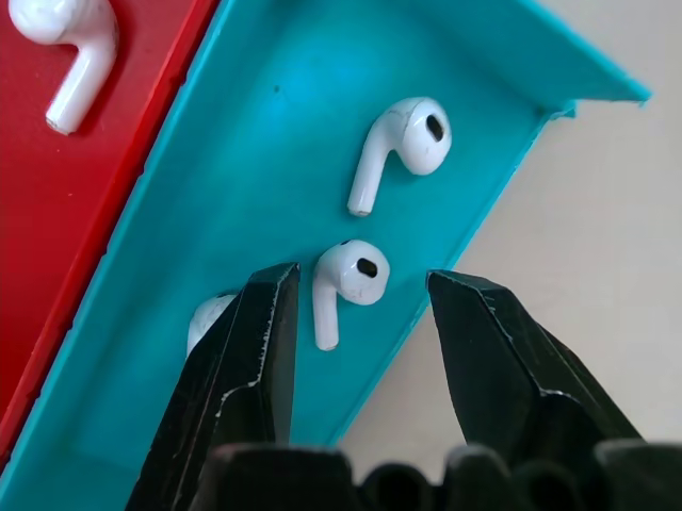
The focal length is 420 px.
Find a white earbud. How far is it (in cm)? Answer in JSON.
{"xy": [354, 270], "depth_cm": 10.5}
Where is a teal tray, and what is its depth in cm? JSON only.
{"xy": [242, 188], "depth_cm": 10.3}
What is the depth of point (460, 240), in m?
0.12
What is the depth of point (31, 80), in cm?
9.4
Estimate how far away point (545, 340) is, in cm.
7.0
